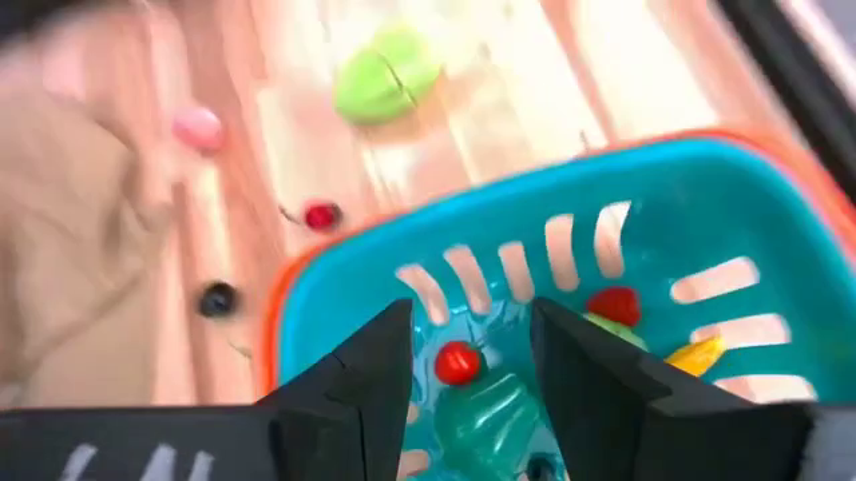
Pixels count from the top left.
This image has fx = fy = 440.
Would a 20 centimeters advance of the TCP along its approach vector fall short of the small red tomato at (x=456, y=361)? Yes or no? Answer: no
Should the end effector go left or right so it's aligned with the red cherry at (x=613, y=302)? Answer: right
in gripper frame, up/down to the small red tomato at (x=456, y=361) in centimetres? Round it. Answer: down by 10 centimeters
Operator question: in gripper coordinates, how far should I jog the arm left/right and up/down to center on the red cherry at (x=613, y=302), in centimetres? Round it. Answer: right by 8 centimeters and down by 6 centimeters
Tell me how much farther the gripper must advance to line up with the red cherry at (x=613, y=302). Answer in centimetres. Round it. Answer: 11 centimeters
